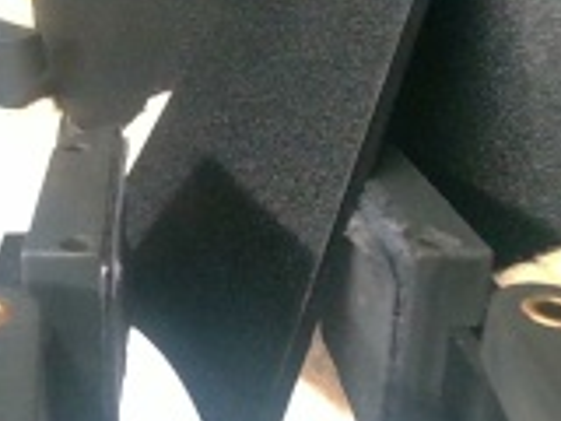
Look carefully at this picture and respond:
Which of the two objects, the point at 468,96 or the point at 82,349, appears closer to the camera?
the point at 82,349

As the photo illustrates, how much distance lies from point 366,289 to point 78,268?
0.105ft

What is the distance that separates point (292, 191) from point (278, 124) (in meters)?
0.014

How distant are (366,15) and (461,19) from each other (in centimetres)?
1.8

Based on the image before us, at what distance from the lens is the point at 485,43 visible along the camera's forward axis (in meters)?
0.110

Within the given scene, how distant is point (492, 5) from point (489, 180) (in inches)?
0.96

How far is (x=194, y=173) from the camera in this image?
0.124 meters

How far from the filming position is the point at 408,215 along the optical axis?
0.085m

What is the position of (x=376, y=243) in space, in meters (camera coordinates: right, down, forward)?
(0.010, 0.003, 0.086)

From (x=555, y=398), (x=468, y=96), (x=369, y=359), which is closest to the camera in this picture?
(x=555, y=398)

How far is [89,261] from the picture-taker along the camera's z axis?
7.3 cm

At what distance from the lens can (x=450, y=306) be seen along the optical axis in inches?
3.19

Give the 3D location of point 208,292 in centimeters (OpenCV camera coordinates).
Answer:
(-1.0, 1.1, 10.6)

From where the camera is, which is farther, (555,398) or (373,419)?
(373,419)

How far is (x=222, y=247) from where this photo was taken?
0.107 m

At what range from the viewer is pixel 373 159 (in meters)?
0.095

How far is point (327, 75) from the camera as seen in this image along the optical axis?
10.4 cm

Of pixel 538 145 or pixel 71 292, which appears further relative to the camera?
pixel 538 145

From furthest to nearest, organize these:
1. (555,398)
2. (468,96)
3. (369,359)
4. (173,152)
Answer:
(173,152), (468,96), (369,359), (555,398)

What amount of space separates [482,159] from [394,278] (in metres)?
0.036

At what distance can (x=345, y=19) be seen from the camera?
10.8 centimetres

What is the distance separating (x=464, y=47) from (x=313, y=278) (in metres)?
0.044

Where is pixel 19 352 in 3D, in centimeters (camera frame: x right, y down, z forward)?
(-2.2, 1.2, 6.3)
